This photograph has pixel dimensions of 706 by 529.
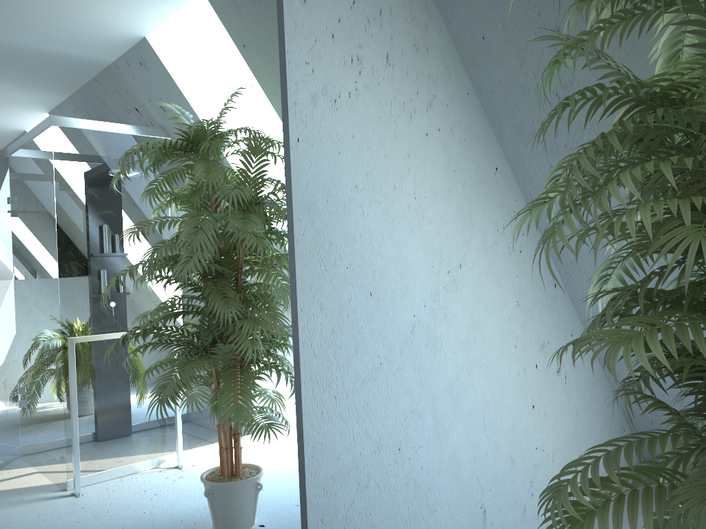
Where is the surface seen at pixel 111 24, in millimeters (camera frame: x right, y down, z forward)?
(-569, -566, 1440)

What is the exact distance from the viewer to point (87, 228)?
1387 mm

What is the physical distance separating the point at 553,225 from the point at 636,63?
3.32 feet

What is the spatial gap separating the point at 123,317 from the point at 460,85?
4.89ft

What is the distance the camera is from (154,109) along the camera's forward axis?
150 cm

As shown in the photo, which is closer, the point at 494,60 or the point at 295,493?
the point at 295,493

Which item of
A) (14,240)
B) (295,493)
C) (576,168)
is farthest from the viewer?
(295,493)

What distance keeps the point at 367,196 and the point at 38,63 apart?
98cm

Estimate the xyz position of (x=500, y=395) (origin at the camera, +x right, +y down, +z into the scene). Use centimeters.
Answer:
(57, 51, 237)

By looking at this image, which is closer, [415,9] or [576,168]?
[576,168]

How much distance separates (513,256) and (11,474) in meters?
1.87

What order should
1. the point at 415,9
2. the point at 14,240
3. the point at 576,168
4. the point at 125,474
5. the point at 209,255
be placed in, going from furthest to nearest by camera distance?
the point at 415,9 → the point at 209,255 → the point at 125,474 → the point at 14,240 → the point at 576,168

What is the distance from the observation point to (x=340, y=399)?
6.02 feet

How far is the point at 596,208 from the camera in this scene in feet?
3.35

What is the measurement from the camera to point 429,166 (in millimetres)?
2145

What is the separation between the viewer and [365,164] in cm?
194

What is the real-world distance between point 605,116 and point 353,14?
3.03ft

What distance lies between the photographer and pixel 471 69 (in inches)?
90.0

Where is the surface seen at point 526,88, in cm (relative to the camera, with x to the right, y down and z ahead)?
(62, -63, 220)

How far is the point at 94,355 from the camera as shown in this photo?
54.5 inches

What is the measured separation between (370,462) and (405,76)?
4.20ft

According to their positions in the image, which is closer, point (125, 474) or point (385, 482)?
point (125, 474)

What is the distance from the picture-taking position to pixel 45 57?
1.34 meters
